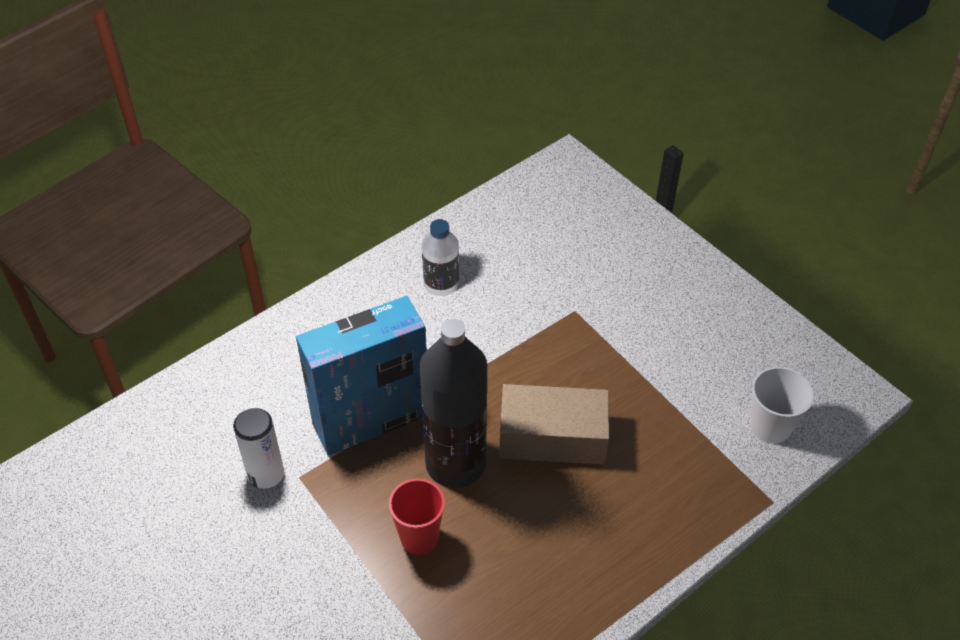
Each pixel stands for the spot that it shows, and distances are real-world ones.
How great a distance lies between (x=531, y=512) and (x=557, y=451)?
0.096 meters

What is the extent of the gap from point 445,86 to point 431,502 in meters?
2.142

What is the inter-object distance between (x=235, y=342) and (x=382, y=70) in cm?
189.8

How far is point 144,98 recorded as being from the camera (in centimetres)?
344.9

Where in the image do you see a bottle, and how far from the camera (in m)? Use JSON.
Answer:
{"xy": [440, 259], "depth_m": 1.808}

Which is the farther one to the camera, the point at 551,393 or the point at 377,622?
the point at 551,393

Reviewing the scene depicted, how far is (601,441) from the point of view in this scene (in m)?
1.632

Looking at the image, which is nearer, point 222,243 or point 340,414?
point 340,414

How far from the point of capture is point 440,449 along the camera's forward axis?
158.1 centimetres

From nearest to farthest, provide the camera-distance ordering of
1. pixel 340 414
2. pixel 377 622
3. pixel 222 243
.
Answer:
pixel 377 622, pixel 340 414, pixel 222 243

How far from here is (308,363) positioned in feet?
5.020

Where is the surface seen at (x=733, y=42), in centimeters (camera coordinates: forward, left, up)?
(363.2, -79.3, 86.8)

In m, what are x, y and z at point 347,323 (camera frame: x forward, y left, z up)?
(1.567, 0.179, -0.005)

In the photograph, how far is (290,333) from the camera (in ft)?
5.996

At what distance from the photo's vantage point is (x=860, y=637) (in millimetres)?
2402

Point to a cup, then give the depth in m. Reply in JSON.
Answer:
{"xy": [781, 399], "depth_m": 1.716}

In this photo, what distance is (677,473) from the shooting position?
65.77 inches

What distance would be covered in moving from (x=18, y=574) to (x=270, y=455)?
1.218ft

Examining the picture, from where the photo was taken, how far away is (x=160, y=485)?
5.425 feet
